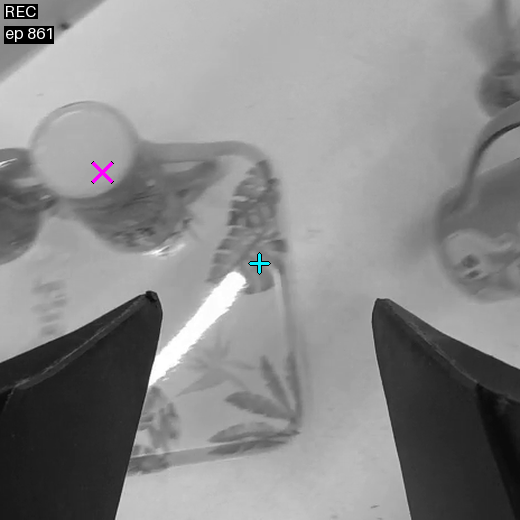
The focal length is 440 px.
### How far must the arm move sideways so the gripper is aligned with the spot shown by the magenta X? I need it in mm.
120 mm to the left

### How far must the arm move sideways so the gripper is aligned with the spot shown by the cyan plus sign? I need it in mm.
17 mm to the left

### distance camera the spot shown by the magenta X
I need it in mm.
About 305 mm

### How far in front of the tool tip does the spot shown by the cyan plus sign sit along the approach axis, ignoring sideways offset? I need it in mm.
About 193 mm

